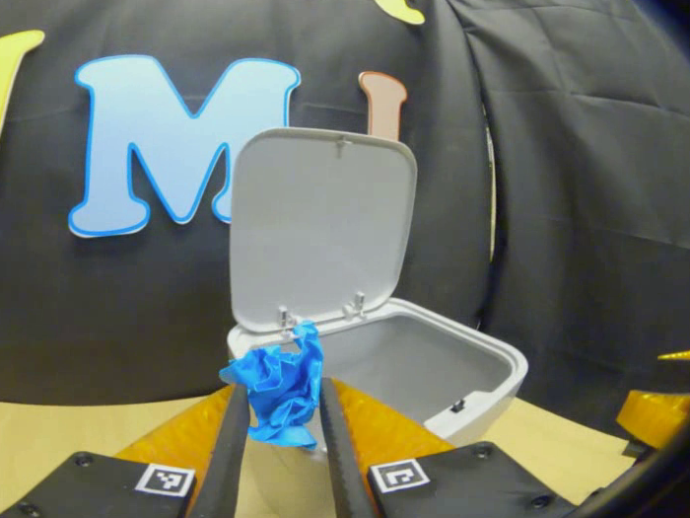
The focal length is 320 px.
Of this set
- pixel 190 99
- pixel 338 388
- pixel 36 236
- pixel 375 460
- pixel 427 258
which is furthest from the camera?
pixel 427 258

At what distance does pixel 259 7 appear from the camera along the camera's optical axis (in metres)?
0.393

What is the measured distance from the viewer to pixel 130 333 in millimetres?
389

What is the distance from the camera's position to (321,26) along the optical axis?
482 millimetres

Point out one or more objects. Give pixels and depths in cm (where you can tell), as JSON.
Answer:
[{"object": "paper", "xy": [279, 381], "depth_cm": 12.9}, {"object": "lid", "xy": [323, 223]}]

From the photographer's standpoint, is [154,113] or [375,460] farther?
[154,113]

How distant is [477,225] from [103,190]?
0.830 meters

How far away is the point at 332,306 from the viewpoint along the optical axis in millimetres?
335

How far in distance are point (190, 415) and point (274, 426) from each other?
0.041 m

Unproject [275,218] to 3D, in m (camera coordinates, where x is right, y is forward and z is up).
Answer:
(-0.059, 0.262, 0.039)

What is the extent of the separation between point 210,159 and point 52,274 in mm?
313

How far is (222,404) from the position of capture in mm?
109

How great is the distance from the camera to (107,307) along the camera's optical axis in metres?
0.361

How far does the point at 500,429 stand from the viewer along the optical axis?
0.444m

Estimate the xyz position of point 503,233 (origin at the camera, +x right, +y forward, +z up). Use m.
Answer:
(0.405, 0.727, 0.067)

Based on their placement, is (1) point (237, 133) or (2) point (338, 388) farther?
(1) point (237, 133)

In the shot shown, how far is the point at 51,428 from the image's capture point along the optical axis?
275mm

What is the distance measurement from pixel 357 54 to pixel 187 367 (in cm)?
77.2
